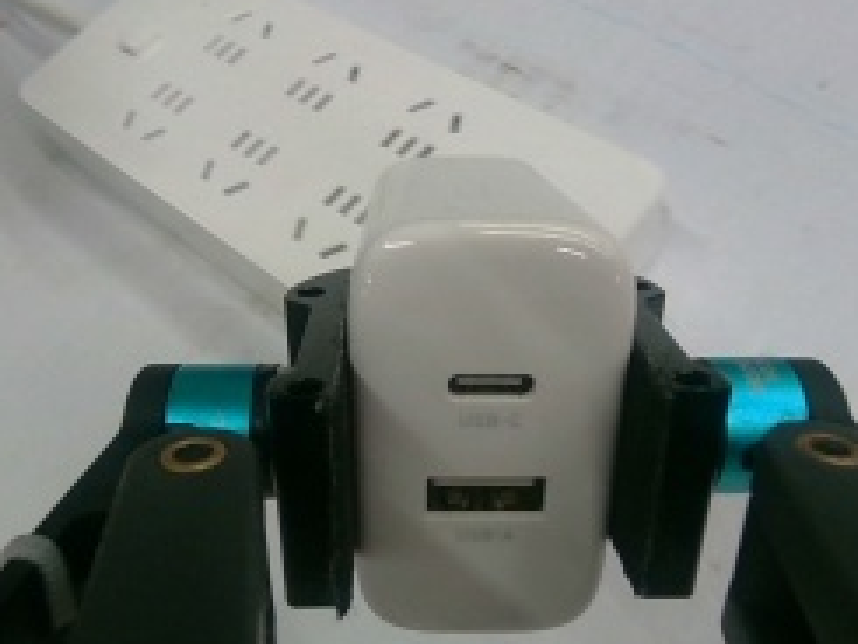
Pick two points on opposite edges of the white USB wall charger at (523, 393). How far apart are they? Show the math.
Physical size ≈ 3.2 cm
Edge pixels: (355, 393), (621, 393)
Size in the image = 621 - 355 = 266 px
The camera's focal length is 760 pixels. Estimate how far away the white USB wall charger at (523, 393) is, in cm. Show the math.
Depth = focal length × physical size / size in the image = 760 × 3.2 / 266 = 9.1 cm
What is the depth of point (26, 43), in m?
0.335
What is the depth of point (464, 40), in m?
0.281
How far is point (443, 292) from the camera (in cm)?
8.7
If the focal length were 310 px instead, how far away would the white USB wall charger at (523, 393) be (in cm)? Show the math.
Depth = focal length × physical size / size in the image = 310 × 3.2 / 266 = 3.7 cm
